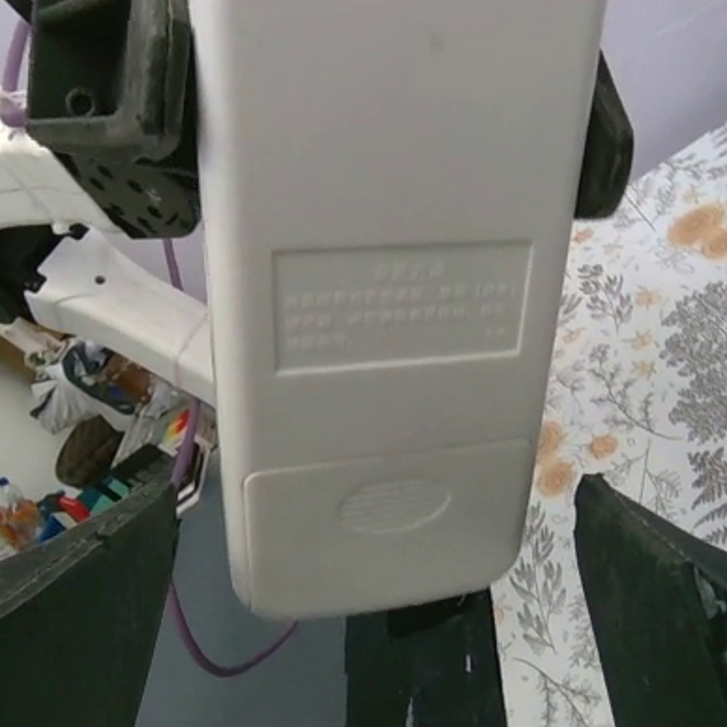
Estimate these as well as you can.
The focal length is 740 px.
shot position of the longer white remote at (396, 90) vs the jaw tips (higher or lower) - higher
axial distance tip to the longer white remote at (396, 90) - 0.7 cm
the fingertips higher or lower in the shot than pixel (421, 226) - lower
